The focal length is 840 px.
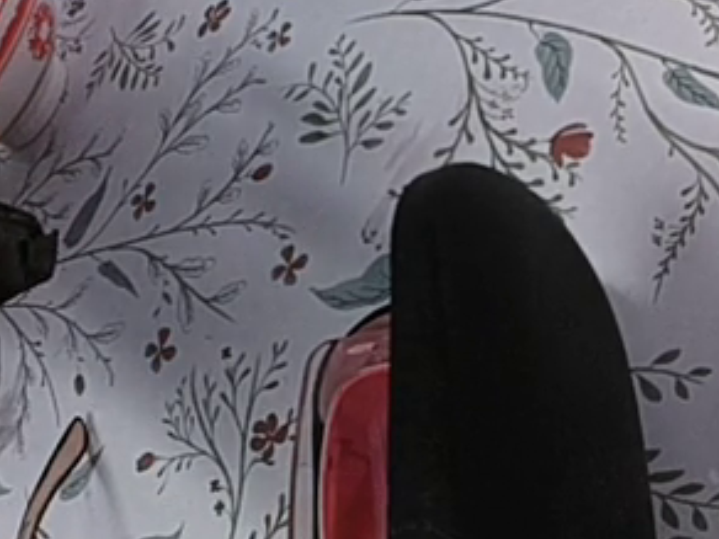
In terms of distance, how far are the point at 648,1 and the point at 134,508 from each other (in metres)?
0.21

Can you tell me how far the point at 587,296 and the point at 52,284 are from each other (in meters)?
0.24

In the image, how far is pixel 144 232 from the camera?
0.955ft

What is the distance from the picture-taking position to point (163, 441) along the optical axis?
0.811ft

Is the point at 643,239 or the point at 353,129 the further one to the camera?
the point at 353,129

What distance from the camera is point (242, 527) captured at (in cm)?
21.7

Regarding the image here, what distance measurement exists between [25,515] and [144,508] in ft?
0.21

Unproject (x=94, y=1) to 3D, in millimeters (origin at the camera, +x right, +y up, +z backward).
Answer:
(-134, 132, -393)

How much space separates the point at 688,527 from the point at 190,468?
0.14 metres

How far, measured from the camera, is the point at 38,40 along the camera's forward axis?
1.095ft

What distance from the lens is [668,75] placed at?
0.19 m

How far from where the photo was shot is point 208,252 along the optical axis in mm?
266

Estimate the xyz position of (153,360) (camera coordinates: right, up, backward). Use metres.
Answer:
(-0.066, -0.029, -0.263)

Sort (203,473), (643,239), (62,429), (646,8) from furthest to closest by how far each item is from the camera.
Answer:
1. (62,429)
2. (203,473)
3. (646,8)
4. (643,239)

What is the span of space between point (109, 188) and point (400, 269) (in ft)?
0.74

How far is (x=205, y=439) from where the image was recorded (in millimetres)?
237

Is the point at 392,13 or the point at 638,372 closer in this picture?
the point at 638,372

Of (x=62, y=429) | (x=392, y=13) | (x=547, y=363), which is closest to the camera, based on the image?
(x=547, y=363)

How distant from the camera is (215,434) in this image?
0.23m

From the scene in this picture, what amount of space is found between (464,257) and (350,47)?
0.16 m

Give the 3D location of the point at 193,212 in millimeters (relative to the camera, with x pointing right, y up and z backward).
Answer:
(-56, 19, -278)

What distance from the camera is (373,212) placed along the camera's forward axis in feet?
0.76

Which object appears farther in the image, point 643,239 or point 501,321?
point 643,239
